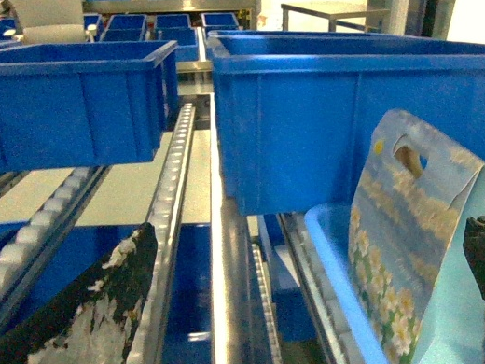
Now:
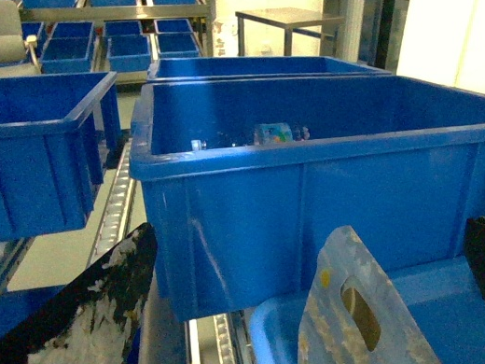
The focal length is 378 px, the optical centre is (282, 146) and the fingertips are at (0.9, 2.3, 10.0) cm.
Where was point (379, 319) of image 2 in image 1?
[426, 154]
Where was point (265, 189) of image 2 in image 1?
[324, 94]
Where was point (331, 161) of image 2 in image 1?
[383, 73]
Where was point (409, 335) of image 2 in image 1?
[453, 150]
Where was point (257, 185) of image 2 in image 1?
[318, 89]
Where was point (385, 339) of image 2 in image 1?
[432, 161]
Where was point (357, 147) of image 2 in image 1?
[407, 63]
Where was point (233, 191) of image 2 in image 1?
[297, 93]
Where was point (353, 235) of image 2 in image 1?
[404, 112]
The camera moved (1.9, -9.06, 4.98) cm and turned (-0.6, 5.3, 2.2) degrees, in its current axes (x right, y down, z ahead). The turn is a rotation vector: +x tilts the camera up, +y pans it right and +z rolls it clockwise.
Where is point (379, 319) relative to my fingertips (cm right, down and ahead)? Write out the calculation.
Match in image 1: (426, 154)
Lens distortion: small
Without the rotation = (426, 154) rotated by (0.6, -5.3, -2.2) degrees = (387, 145)
Parallax in y = 145 − 319 = -174 px
Pixels from centre = 145 − 146 = -1 px
Depth = (focal length × move down − pixels from centre × move ahead) / parallax = (378 × (-9.06) − (-1) × 4.98) / (-174) = (-3424.68 − (-4.98)) / (-174) = -3419.7 / (-174) = 19.7 cm
Right of the camera = (x − centre x) × depth / focal length = (379 − 282) × 19.7 / 378 = 5.1 cm
Down from the camera = (y − centre y) × depth / focal length = (319 − 146) × 19.7 / 378 = 9.0 cm
Offset = (right, down, depth) − fingertips = (5.1, 9.0, 19.7) − (0.9, 2.3, 10.0) = (4.2, 6.7, 9.7) cm
Between the fingers? no
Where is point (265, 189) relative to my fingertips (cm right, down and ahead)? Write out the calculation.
Match in image 1: (324, 94)
Lens distortion: small
Without the rotation = (324, 94) rotated by (0.6, -5.3, -2.2) degrees = (287, 89)
Parallax in y = 89 − 189 = -100 px
Pixels from centre = 89 − 146 = -57 px
Depth = (focal length × move down − pixels from centre × move ahead) / parallax = (378 × (-9.06) − (-57) × 4.98) / (-100) = (-3424.68 − (-283.86)) / (-100) = -3140.82 / (-100) = 31.4 cm
Right of the camera = (x − centre x) × depth / focal length = (265 − 282) × 31.4 / 378 = -1.4 cm
Down from the camera = (y − centre y) × depth / focal length = (189 − 146) × 31.4 / 378 = 3.6 cm
Offset = (right, down, depth) − fingertips = (-1.4, 3.6, 31.4) − (0.9, 2.3, 10.0) = (-2.3, 1.3, 21.4) cm
Between the fingers? no
